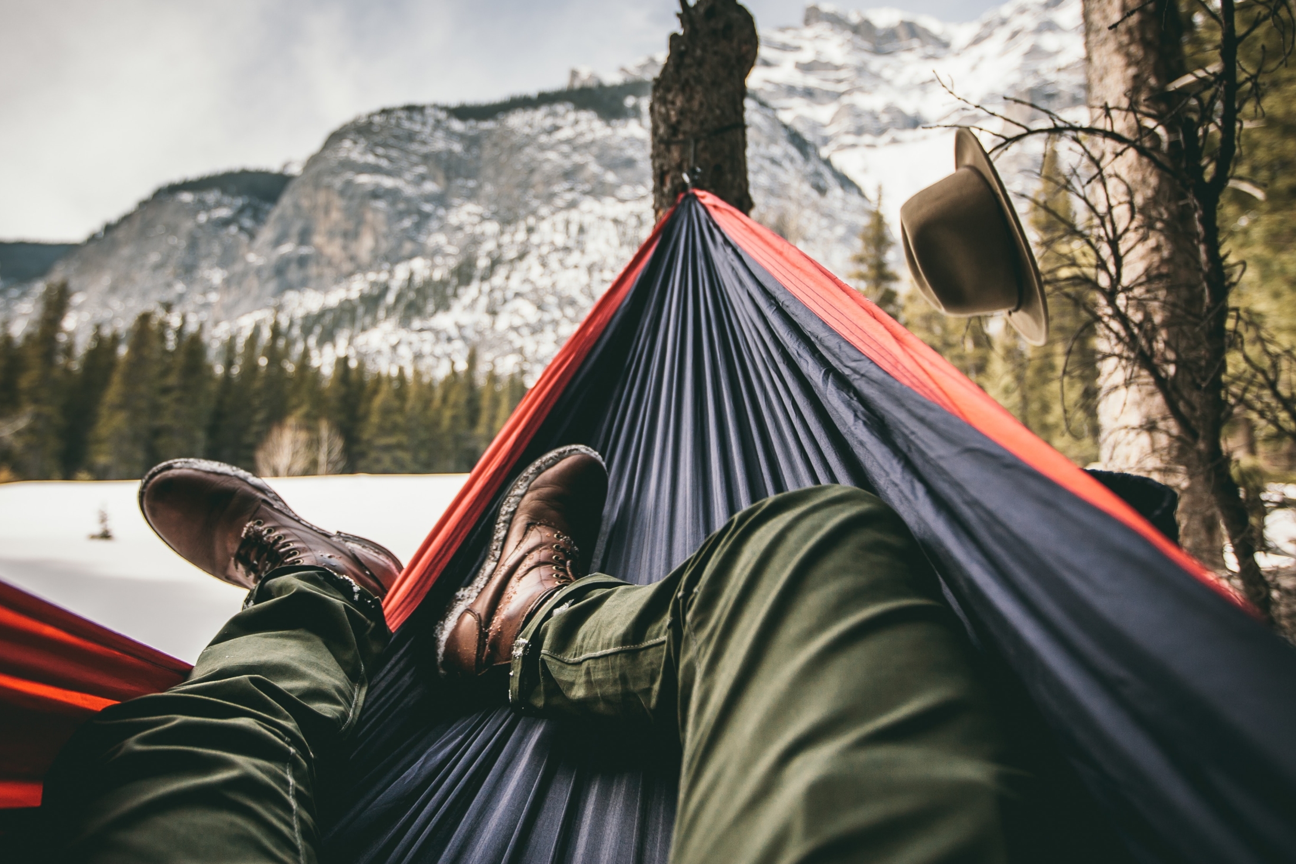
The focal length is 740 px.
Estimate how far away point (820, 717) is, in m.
0.538
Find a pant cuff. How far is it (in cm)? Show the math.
Pixel: (533, 624)
Opposite edges: (509, 702), (596, 572)
Apparent size = √((596 − 509)² + (702 − 572)²) = 156 px
Real size ≈ 17.7 cm
Depth = focal length × real size / apparent size = 740 × 17.7 / 156 = 84.0 cm
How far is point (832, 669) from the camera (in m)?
0.553
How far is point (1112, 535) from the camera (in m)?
0.534
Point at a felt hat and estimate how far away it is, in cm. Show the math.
Pixel: (972, 245)
Opposite edges: (958, 130), (1031, 342)
Apparent size = √((1031 − 958)² + (342 − 130)²) = 224 px
Real size ≈ 29.0 cm
Depth = focal length × real size / apparent size = 740 × 29.0 / 224 = 95.8 cm
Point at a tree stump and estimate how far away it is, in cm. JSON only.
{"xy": [704, 101], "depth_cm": 178.2}
